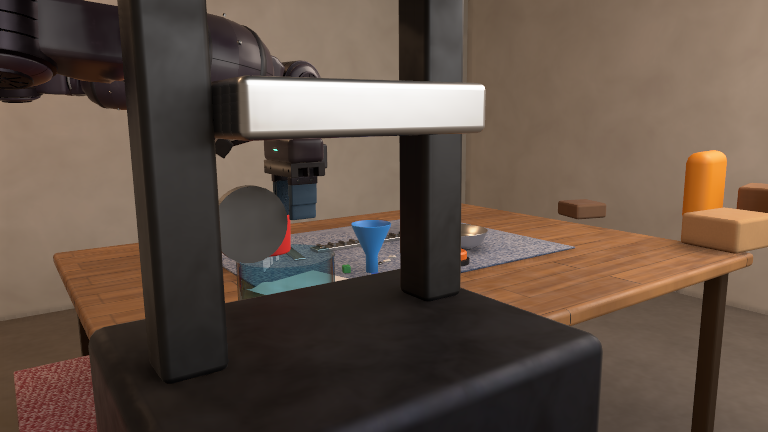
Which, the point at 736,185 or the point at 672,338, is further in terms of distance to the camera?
the point at 736,185

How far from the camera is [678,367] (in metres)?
2.597

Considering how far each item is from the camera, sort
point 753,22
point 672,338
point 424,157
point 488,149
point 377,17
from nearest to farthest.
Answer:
point 424,157 < point 672,338 < point 753,22 < point 377,17 < point 488,149

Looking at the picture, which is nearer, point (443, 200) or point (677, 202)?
point (443, 200)

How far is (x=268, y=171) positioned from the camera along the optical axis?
32.67 inches

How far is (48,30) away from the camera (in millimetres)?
546

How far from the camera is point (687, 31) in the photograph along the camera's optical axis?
3.453 metres

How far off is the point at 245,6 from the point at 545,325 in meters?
3.767

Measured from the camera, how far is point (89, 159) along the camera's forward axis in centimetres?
345.2

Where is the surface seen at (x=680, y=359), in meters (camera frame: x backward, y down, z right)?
(-2.681, 0.680, 1.405)

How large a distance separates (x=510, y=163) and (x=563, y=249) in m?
3.131

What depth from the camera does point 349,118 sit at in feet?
1.584

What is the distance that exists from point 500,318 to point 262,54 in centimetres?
42.3

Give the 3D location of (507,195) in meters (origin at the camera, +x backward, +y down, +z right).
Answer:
(-4.820, -0.175, 1.052)

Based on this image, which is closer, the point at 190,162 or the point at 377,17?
the point at 190,162

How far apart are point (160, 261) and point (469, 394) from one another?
0.932 ft

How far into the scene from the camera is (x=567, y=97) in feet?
13.835

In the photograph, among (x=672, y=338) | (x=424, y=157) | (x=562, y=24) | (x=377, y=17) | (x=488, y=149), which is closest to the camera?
(x=424, y=157)

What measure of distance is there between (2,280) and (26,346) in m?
0.590

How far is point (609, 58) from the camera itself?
3.901 metres

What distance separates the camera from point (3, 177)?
321.7 cm

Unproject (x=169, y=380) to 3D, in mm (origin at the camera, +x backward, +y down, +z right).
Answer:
(-487, 142, -185)

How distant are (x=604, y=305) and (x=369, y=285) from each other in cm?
71.4
